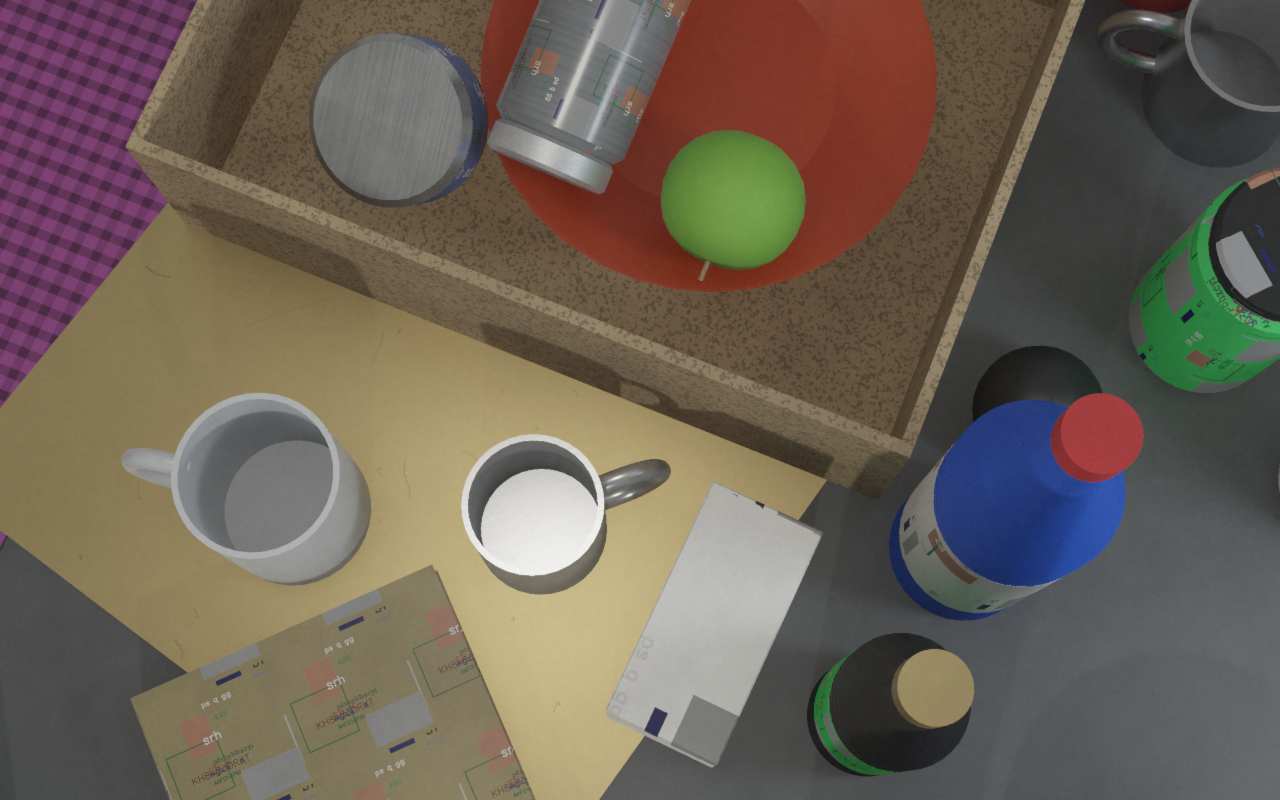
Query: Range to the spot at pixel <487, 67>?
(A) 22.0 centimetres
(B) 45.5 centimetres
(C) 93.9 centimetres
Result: C
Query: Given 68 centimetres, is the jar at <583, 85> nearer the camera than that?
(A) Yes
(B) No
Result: B
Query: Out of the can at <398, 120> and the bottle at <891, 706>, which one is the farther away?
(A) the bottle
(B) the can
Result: B
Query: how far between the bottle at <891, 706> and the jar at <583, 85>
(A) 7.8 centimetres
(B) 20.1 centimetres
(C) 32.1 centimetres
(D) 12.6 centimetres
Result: C
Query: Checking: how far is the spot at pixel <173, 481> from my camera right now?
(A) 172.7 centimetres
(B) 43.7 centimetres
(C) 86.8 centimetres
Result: C
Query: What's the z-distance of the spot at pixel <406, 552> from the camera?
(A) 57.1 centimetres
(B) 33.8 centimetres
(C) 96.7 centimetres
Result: C
